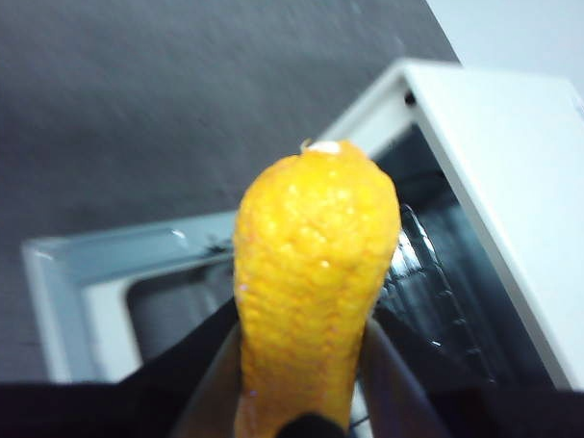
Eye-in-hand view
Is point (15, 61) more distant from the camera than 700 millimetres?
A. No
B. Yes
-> A
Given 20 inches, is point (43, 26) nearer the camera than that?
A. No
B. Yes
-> B
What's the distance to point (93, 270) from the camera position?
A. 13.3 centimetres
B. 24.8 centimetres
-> B
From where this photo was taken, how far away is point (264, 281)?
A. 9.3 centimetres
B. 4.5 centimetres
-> A
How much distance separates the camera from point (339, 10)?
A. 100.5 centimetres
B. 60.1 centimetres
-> B
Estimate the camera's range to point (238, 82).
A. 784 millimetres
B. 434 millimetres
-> B
